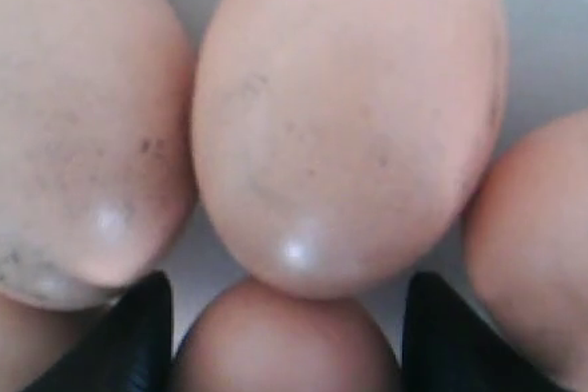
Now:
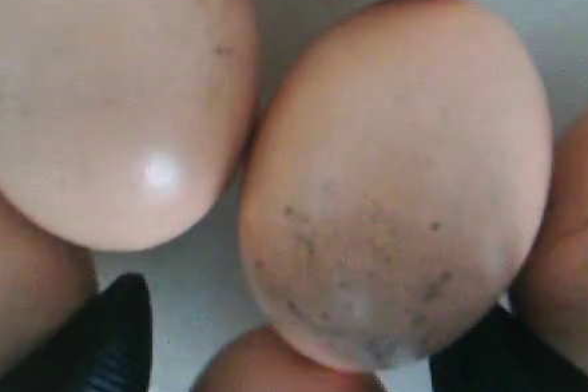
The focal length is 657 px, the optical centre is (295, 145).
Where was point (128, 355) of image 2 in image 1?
on the gripper
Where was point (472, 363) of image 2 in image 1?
on the gripper
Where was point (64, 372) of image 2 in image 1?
on the gripper
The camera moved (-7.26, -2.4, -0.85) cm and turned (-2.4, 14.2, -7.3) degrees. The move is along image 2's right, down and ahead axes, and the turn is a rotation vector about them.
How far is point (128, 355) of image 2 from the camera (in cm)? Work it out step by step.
In image 1: it moves with the camera, so can't triangulate
Estimated depth ≈ 10.5 cm
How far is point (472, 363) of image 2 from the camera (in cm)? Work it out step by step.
In image 1: it moves with the camera, so can't triangulate
Estimated depth ≈ 9.9 cm
